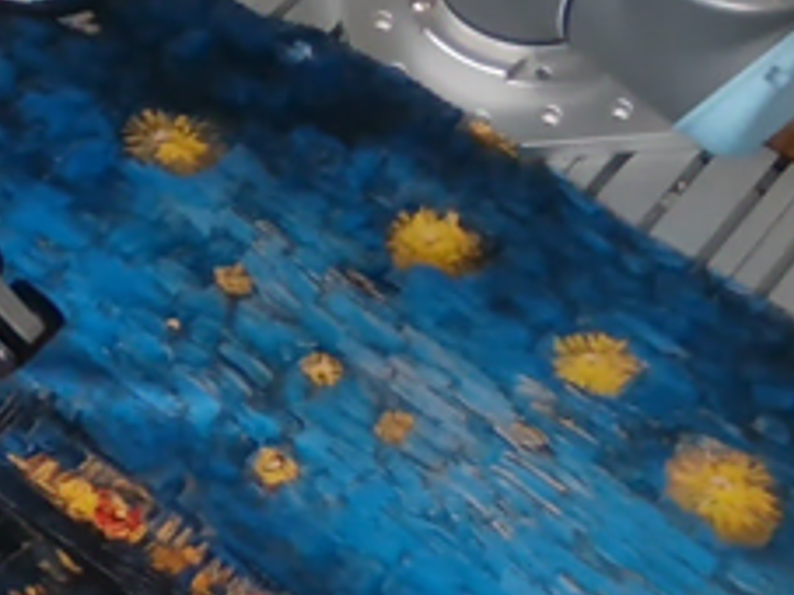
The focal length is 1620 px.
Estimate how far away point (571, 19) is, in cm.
92.3
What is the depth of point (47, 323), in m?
0.57
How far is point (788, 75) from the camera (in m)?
0.84
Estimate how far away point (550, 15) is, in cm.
93.8
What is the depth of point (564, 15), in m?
0.93
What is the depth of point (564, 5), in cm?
92.0
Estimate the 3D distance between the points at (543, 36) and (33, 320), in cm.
54.9
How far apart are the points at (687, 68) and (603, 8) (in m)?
0.06
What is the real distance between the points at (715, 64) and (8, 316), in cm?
48.9
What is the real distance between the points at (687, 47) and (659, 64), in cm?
2.5
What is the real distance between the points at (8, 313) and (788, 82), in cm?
50.7
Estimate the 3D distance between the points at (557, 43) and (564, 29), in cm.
5.5
